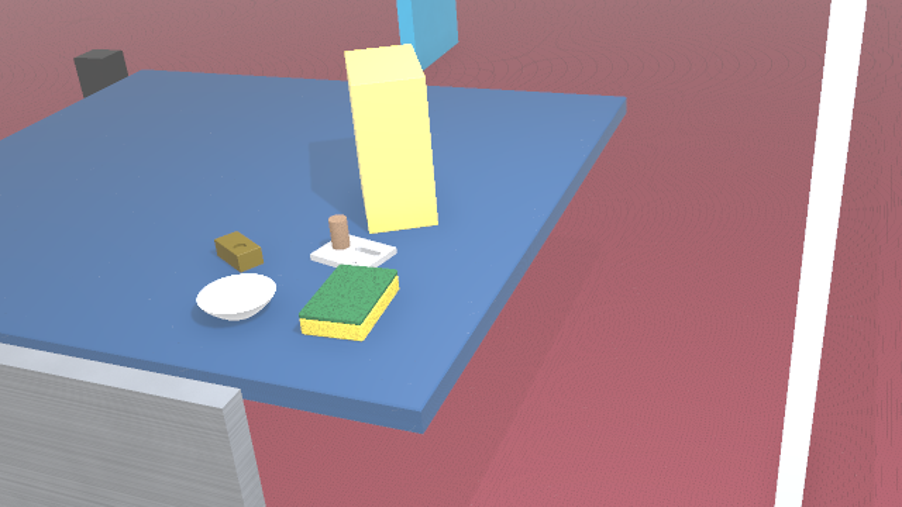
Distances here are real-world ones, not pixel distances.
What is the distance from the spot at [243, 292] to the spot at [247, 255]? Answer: 2.7 inches
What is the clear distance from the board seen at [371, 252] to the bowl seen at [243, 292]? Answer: 3.3 inches
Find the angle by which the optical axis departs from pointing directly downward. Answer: 62 deg
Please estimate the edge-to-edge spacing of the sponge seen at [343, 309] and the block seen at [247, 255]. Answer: 4.7 inches
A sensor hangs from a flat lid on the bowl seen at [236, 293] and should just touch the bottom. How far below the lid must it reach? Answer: 0.6 inches
